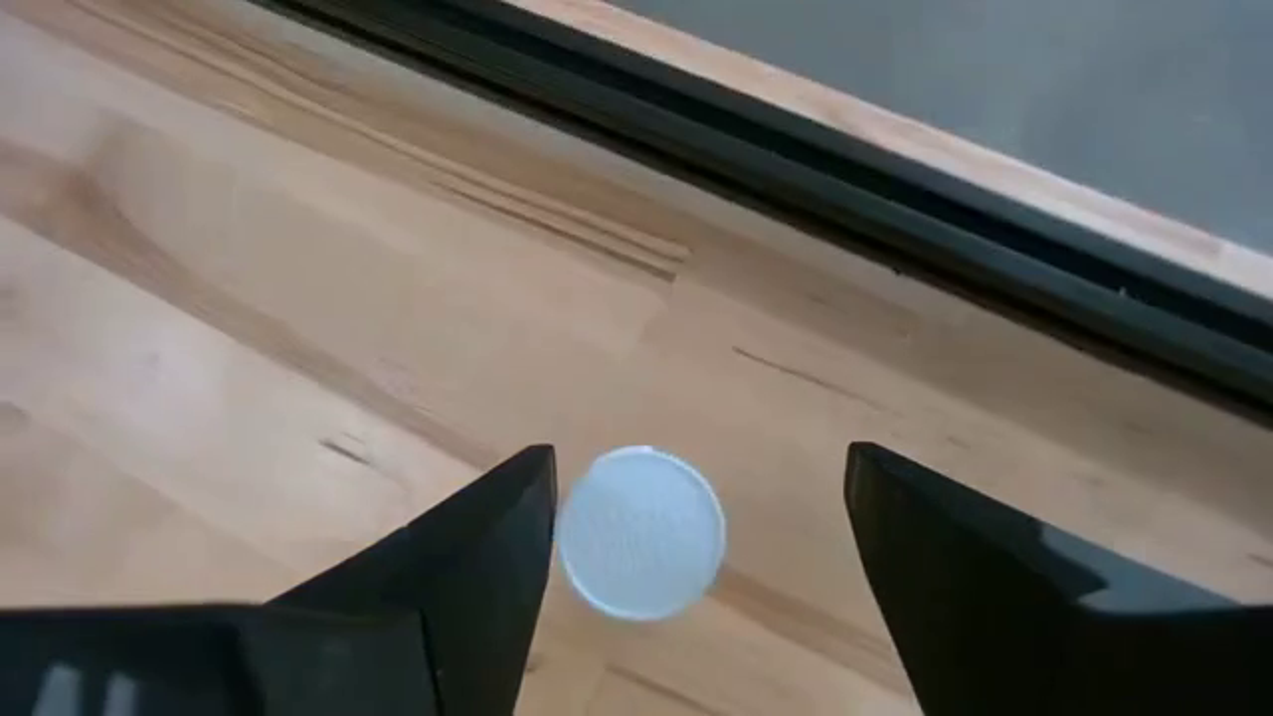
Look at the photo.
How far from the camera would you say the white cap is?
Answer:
4.0 in
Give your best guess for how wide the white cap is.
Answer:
1.0 in
